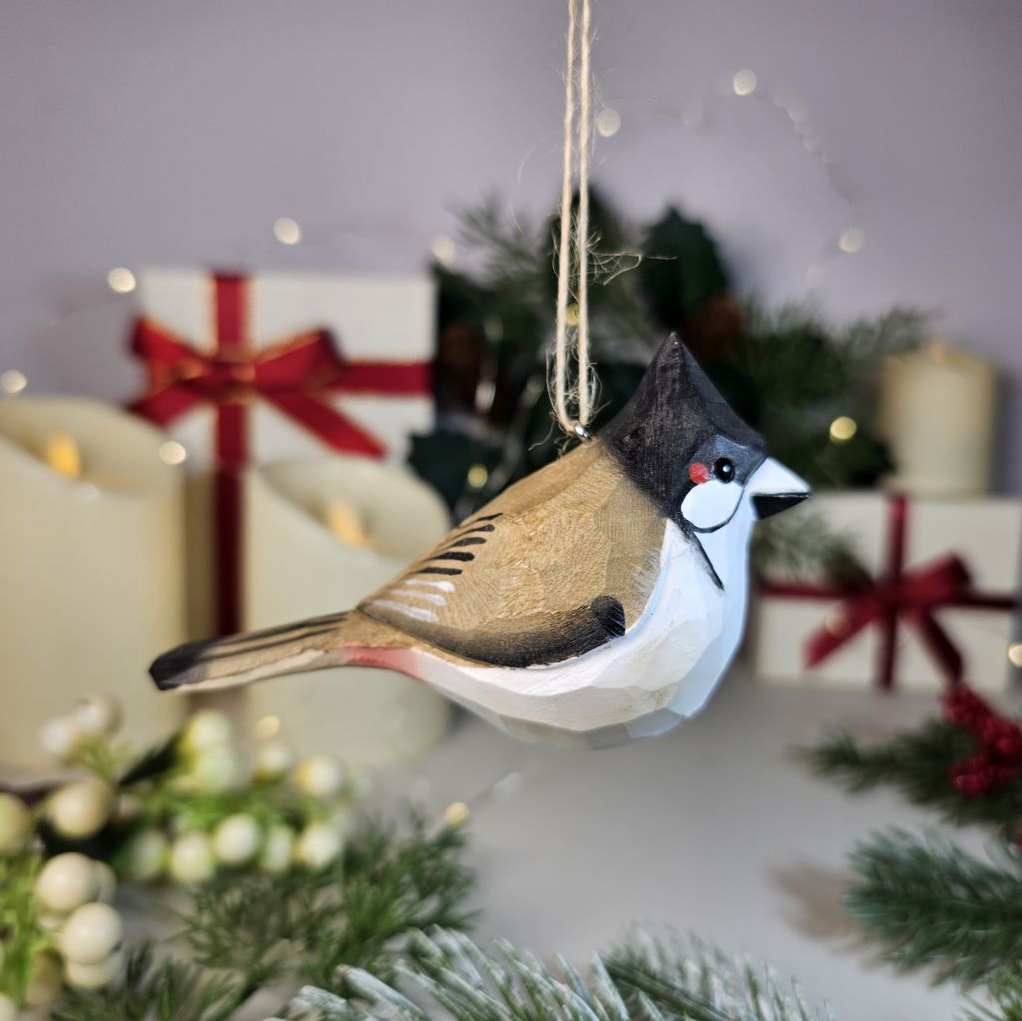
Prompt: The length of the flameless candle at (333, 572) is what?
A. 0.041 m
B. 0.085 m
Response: B. 0.085 m

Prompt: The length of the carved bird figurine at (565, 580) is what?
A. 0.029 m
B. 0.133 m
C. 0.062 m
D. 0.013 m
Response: B. 0.133 m

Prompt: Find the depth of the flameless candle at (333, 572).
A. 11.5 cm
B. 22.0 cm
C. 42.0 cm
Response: C. 42.0 cm

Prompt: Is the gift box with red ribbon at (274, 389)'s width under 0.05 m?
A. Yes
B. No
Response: B. No

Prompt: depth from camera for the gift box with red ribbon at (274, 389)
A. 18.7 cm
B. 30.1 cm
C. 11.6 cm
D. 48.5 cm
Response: D. 48.5 cm

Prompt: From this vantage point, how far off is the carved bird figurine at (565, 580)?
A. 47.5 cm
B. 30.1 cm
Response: B. 30.1 cm

